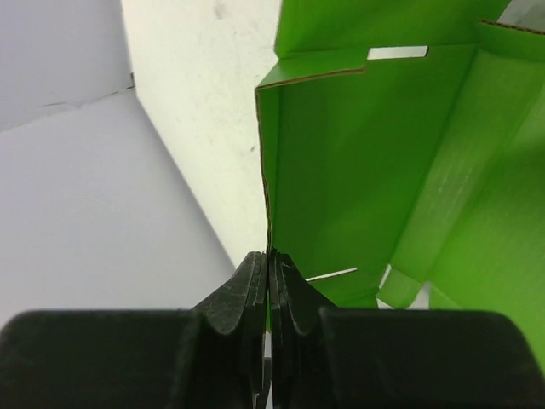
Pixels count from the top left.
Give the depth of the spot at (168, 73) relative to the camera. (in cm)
48.6

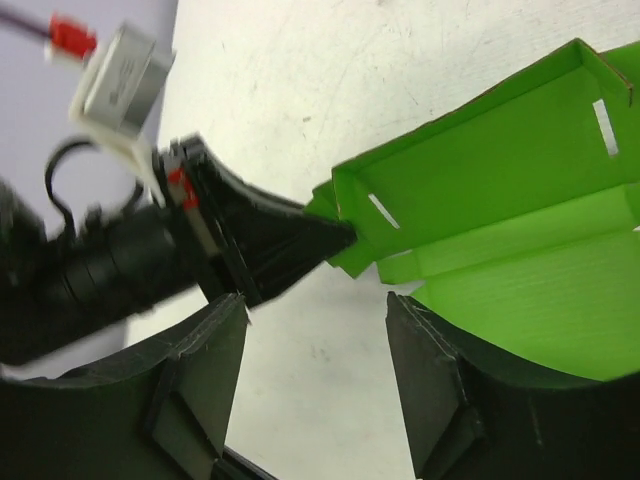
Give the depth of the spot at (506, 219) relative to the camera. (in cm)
24.3

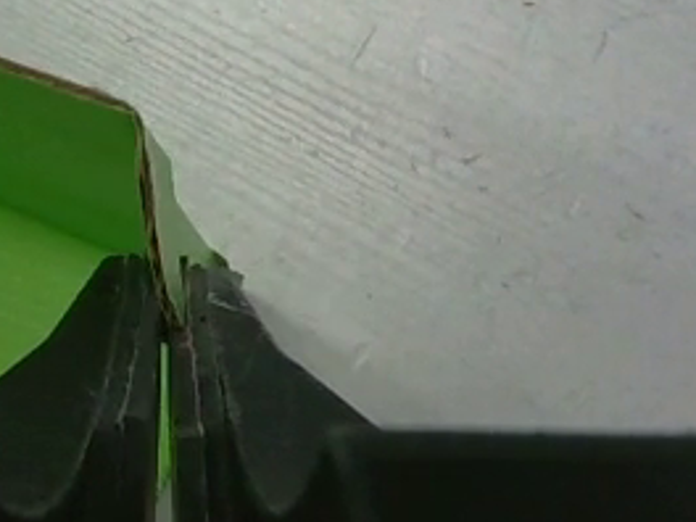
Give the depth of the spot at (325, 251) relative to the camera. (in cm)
24.2

